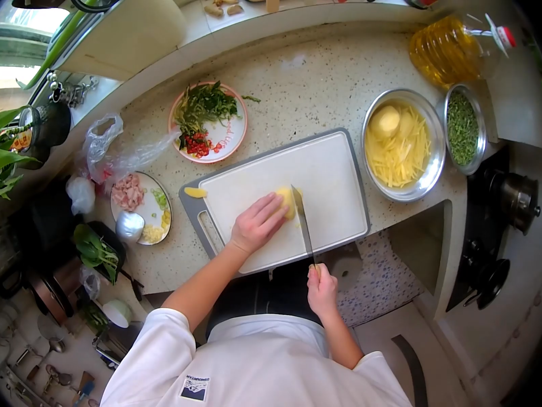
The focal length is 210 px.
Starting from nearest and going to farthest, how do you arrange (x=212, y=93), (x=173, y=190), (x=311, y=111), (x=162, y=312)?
(x=162, y=312) < (x=212, y=93) < (x=311, y=111) < (x=173, y=190)

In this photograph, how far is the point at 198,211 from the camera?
1.624 feet

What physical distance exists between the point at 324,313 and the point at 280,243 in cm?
20.6

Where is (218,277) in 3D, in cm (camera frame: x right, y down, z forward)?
(-10.6, 15.2, 40.3)

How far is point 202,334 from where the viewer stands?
0.588m

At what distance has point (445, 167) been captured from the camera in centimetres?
48.3

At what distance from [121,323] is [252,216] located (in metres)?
0.725

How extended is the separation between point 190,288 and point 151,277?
0.339 m

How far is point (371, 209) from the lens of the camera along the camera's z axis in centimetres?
51.0

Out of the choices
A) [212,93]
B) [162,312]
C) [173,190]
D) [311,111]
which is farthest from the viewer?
[173,190]

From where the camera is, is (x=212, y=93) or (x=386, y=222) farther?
(x=386, y=222)

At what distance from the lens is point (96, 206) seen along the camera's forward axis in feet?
1.612

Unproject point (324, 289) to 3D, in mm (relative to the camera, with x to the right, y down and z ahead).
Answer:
(119, 186, 419)

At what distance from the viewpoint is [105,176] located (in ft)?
1.257

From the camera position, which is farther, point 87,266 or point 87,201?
point 87,266

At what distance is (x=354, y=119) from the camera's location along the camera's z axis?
1.458 feet

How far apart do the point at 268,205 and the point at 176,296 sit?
10.68 inches

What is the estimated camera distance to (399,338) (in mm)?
1331

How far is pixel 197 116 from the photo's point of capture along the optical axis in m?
0.418

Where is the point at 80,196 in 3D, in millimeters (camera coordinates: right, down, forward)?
(-514, -15, 392)

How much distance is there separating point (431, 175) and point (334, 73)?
33.7 centimetres

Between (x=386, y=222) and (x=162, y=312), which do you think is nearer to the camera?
(x=162, y=312)

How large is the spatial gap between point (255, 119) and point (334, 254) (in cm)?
127.2
